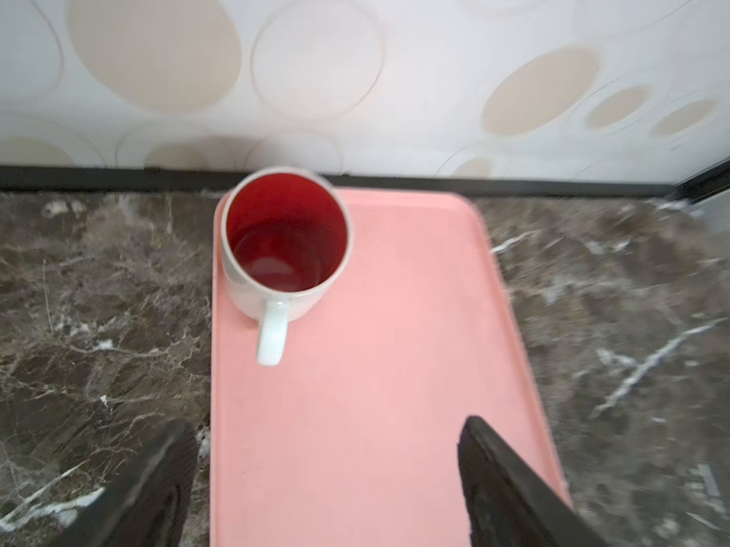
> For the rounded loop handle to reach the tray near x=335, y=429, which vertical direction in the image does it need to move?
a. up
b. down
b. down
> Which way should the gripper move sideways to line up with the mug, left or right?
a. left
b. right
a. left
> Relative to the gripper, is the rounded loop handle positioned on the left or the right in this image?
a. right
b. left
b. left
> Which vertical direction in the frame gets the mug over to the tray near x=335, y=429?
a. up
b. down
b. down
